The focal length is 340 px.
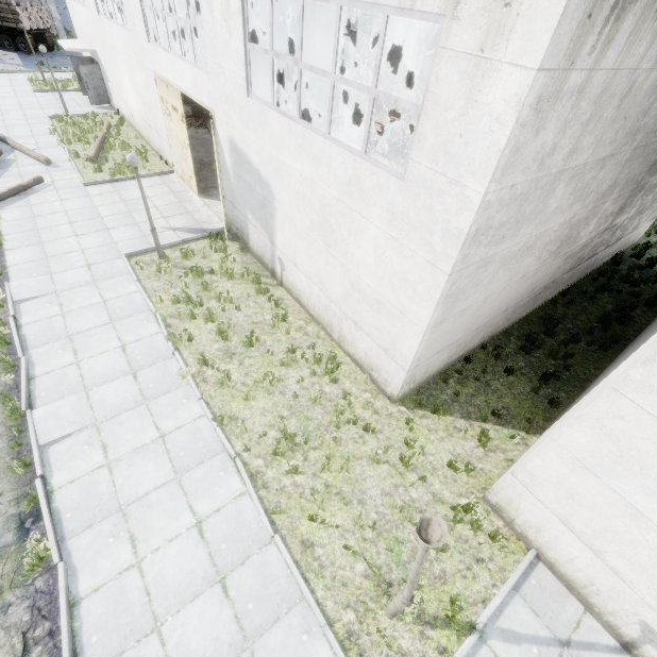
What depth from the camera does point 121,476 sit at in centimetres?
661

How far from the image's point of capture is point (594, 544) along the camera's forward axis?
527 cm

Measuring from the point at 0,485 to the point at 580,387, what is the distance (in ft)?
44.0

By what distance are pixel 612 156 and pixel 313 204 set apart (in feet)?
20.4

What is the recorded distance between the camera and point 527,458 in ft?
18.7

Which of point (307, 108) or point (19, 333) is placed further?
point (307, 108)

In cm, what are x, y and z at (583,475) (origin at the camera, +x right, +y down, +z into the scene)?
(373, 215, 500)

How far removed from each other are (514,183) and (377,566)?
21.8 ft

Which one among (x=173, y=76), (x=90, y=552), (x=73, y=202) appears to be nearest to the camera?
(x=90, y=552)

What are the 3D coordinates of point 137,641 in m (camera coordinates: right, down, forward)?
(-2.81, 4.62, 5.09)

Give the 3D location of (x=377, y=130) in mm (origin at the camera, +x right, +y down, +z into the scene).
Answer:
(2652, -10608, 18042)

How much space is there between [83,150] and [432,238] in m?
19.4

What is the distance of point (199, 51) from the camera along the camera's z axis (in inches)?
1084

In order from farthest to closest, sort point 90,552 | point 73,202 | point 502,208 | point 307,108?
point 307,108
point 73,202
point 90,552
point 502,208

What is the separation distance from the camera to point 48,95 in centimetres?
2274

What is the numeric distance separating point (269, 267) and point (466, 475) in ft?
27.0

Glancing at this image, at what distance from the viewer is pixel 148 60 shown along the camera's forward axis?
1343cm

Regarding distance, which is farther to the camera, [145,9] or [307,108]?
[307,108]

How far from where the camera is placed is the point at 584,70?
13.7ft

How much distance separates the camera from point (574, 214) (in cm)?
761

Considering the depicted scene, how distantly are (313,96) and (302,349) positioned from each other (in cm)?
2721

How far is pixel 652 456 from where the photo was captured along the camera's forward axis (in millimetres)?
4155

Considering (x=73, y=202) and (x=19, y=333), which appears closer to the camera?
(x=19, y=333)
